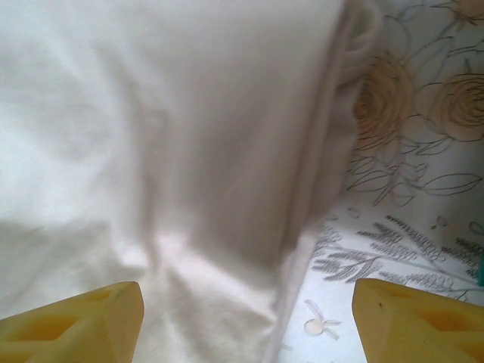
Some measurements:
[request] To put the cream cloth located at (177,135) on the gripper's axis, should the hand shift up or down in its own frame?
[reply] up
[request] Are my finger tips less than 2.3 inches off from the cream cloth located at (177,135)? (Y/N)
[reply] N
